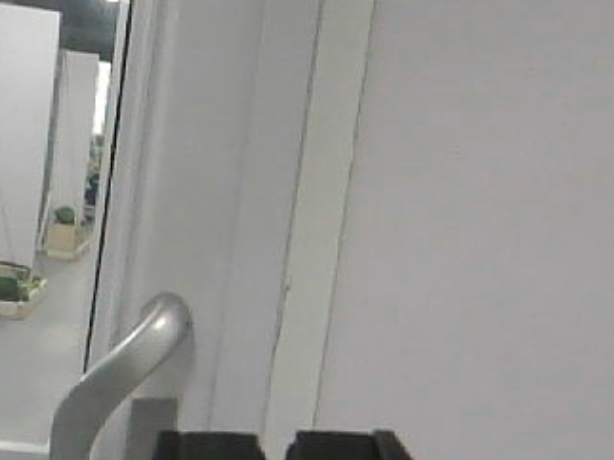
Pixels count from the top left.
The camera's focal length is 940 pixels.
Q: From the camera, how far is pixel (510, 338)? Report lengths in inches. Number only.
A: 22.2
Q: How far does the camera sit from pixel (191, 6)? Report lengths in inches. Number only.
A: 19.6
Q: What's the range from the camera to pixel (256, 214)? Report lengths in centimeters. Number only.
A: 50.8
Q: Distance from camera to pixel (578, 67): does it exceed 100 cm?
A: No
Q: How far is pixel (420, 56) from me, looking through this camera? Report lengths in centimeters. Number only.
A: 52.5
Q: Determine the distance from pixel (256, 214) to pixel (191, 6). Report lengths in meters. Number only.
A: 0.115
